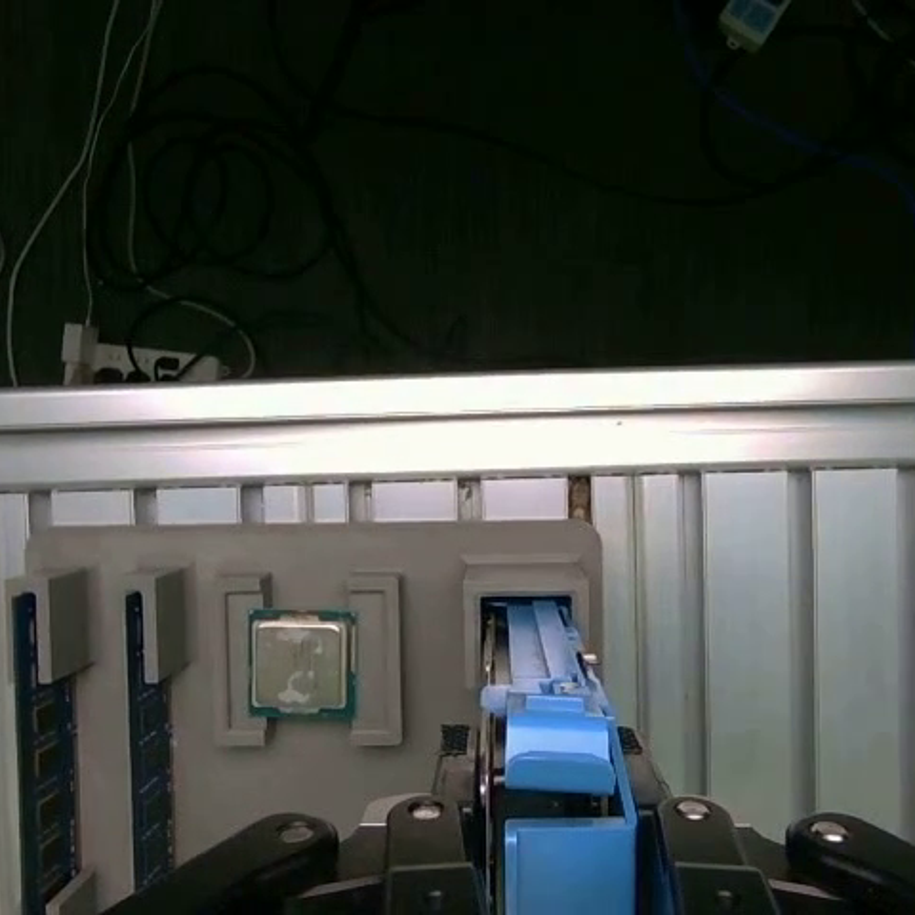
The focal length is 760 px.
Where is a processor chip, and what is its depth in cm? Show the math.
Location: (300, 664)
Endpoints: (248, 664), (353, 664)
Size in pixels = 353 - 248 = 105 px
Real size: about 3.6 cm
Depth = focal length * real size / size in pixels = 760 * 3.6 / 105 = 26.1 cm
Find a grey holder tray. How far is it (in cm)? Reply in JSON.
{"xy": [408, 551], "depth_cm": 26.7}
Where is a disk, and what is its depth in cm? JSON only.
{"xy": [536, 649], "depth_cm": 18.9}
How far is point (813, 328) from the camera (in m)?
1.098
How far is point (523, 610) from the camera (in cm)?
23.0
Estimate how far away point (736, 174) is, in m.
1.090
